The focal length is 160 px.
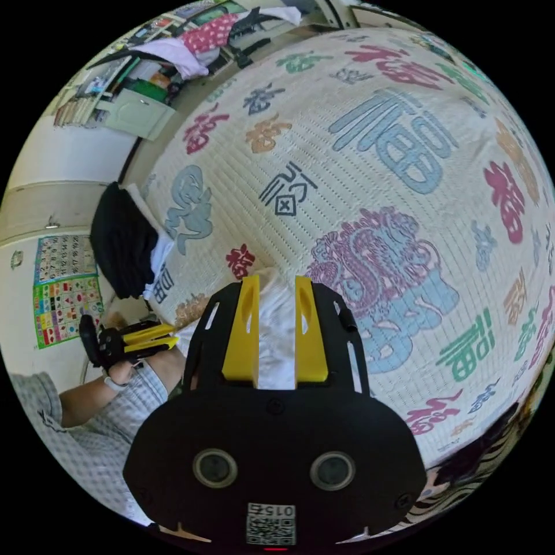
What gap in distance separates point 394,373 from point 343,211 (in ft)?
0.628

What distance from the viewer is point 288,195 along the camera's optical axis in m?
0.161

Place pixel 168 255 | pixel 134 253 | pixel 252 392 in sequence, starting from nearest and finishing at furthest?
pixel 252 392
pixel 134 253
pixel 168 255

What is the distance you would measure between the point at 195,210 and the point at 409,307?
1.005ft

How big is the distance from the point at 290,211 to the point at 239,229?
0.224 feet

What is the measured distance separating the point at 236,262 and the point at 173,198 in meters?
0.184

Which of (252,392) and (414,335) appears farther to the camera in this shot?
(414,335)

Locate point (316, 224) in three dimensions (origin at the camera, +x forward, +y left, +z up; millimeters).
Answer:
(156, -39, 58)

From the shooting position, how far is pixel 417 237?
0.389ft

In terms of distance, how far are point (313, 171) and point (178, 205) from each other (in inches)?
8.88

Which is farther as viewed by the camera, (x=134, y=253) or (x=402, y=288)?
(x=134, y=253)

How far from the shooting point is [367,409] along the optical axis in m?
0.041

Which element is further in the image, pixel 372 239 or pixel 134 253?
pixel 134 253

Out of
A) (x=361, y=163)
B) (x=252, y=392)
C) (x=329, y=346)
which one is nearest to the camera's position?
(x=252, y=392)

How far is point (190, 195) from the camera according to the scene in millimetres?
217

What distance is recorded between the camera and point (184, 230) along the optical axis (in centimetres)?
23.5

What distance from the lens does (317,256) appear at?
0.528ft

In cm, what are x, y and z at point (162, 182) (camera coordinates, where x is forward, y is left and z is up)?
(23.8, 23.2, 19.9)

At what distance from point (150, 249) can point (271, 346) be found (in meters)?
0.263

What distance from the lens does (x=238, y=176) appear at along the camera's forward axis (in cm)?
18.0

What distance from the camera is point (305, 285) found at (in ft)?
0.347

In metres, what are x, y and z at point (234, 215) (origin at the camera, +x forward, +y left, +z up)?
(0.192, 0.056, 0.084)

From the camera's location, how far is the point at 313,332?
7.6 centimetres
